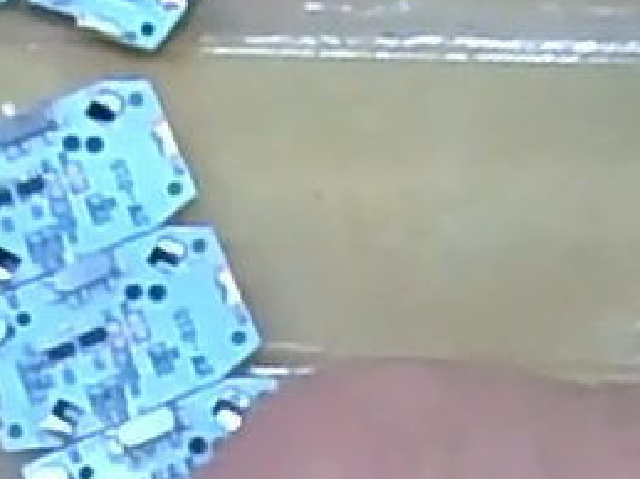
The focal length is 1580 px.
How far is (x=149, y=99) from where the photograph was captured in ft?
0.580

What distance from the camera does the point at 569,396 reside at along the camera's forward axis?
9.9 centimetres

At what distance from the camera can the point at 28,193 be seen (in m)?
0.173

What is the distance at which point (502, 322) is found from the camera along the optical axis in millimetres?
177

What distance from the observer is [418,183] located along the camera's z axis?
18.0cm

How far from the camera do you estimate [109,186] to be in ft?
0.570

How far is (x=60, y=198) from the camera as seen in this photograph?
17.3 centimetres

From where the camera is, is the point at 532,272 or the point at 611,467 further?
the point at 532,272

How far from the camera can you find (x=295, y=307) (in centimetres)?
17.5

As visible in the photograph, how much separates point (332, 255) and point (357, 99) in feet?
0.061

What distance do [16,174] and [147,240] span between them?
0.053 feet

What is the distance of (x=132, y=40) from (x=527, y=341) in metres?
0.056

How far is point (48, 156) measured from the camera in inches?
6.87

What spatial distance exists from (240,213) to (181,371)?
0.063 ft

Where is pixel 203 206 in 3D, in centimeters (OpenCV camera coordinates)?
(-1.3, -0.4, 17.5)

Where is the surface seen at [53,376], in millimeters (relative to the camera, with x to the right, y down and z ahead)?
(-29, 15, 169)

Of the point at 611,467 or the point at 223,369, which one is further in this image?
the point at 223,369

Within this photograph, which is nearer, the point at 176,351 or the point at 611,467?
the point at 611,467

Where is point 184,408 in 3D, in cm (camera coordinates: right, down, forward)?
(-1.5, 1.8, 16.9)

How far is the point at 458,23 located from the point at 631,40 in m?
0.020

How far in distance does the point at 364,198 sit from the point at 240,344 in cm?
2.3
